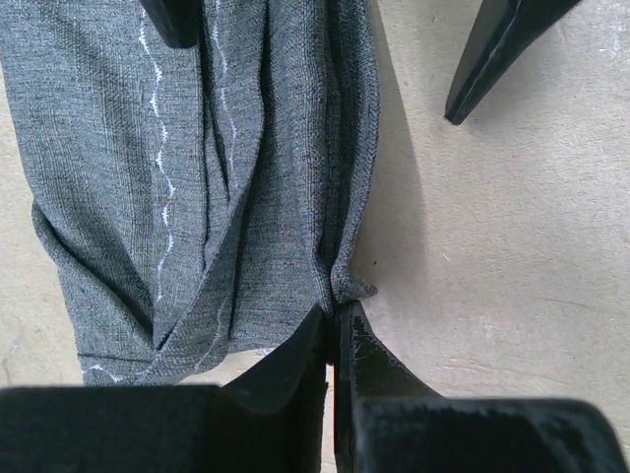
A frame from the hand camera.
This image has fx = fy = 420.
<question>Tell me the distance from the viewpoint to the spot at x=84, y=90. No need to be exact. Write numbers in words.</question>
<answer>eighteen centimetres</answer>
<question>Nearer to camera: the spot at x=580, y=93, or the spot at x=490, y=294?</question>
<answer>the spot at x=580, y=93</answer>
<question>Please identify which of the spot at x=616, y=214 and the spot at x=309, y=292 is nearest the camera.</question>
<answer>the spot at x=616, y=214</answer>
<question>which of the spot at x=355, y=290 and the spot at x=126, y=334 does the camera see from farther away</question>
<answer>the spot at x=126, y=334</answer>
<question>Estimate the true distance between the spot at x=490, y=294 and the spot at x=616, y=214. No need to be exact. Write numbers in words.</question>
<answer>five centimetres</answer>
<question>Estimate the true distance between the spot at x=355, y=290 and the spot at x=580, y=93. No need to be exact. Write numbers in words.</question>
<answer>ten centimetres</answer>
<question>How far do you reckon the spot at x=84, y=90 is from the spot at x=309, y=292? No need to be exact. Write numbers in words.</question>
<answer>twelve centimetres</answer>
